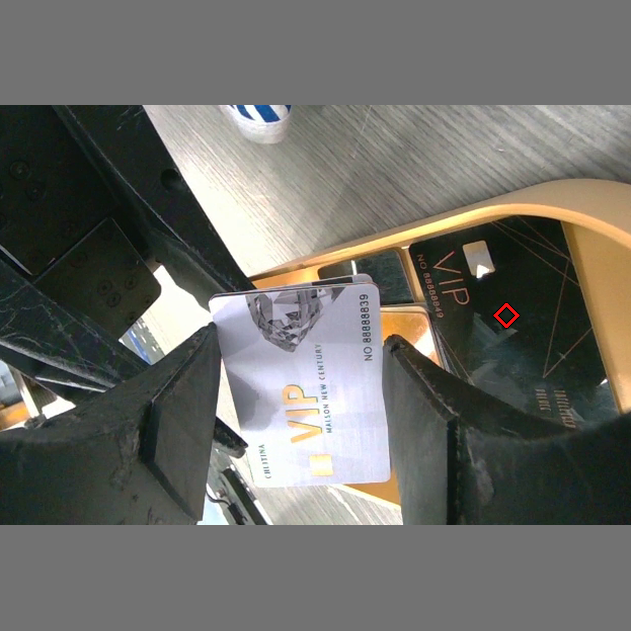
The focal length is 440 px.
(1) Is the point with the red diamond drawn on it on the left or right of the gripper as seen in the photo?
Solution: right
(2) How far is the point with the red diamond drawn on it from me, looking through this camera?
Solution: 14.3 cm
